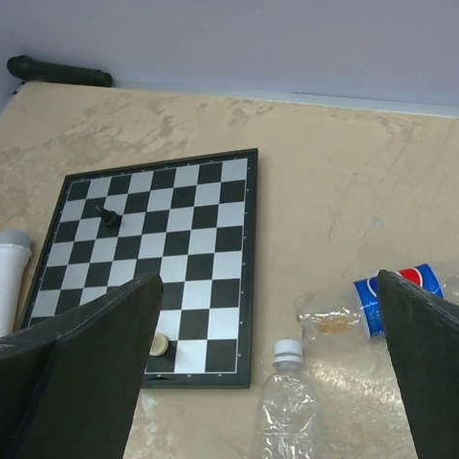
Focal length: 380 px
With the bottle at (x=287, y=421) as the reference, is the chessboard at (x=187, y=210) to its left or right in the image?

left

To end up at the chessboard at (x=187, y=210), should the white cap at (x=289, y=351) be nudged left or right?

left

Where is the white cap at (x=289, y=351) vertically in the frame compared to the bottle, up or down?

up

